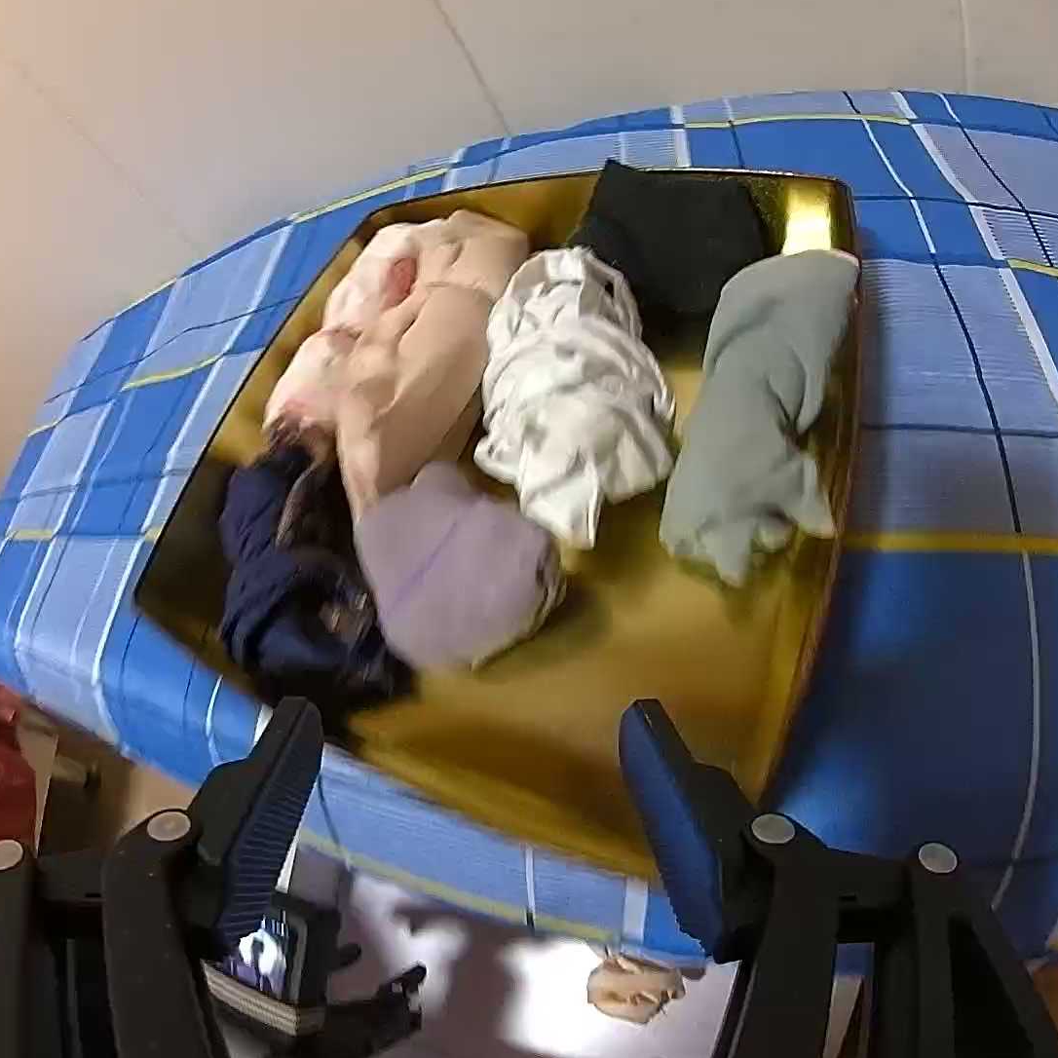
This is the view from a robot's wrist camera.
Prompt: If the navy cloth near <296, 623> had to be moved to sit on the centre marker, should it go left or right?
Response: right

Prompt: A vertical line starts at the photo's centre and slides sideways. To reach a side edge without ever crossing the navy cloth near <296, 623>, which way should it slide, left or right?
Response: right

